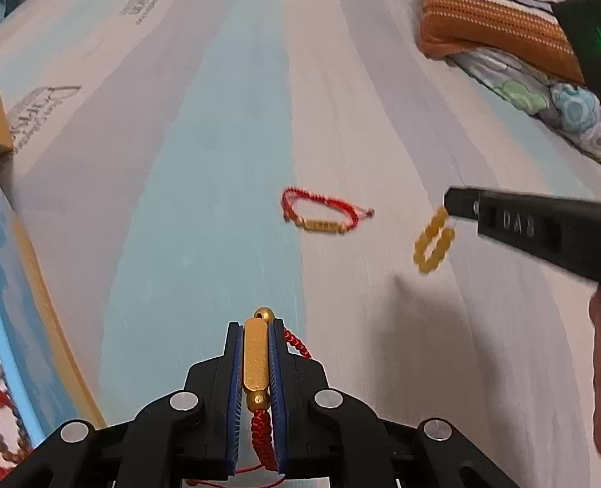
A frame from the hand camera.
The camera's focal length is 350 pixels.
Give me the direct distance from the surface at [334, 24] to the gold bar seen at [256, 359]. 33.1 inches
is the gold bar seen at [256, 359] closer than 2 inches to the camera nope
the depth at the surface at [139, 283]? 9.7 inches
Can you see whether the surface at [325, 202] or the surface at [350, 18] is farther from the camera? the surface at [350, 18]
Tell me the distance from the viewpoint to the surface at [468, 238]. 13.6 inches
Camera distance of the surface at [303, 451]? 2.5 inches
